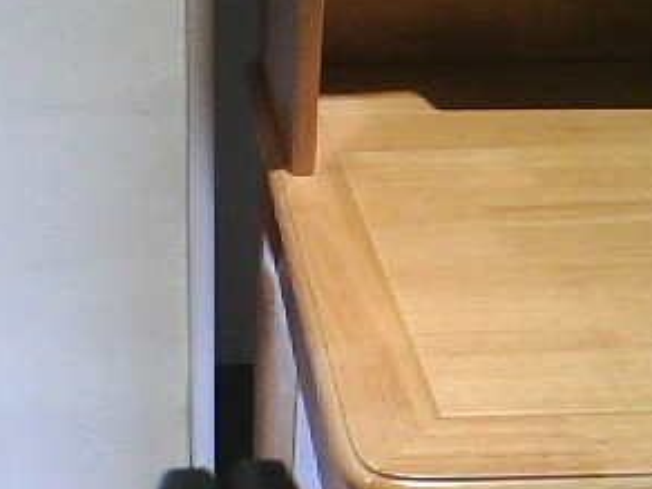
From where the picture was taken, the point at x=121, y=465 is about 78.5 cm away.
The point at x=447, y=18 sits 89.6 cm from the camera.
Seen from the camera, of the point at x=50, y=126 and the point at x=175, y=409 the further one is the point at x=175, y=409.
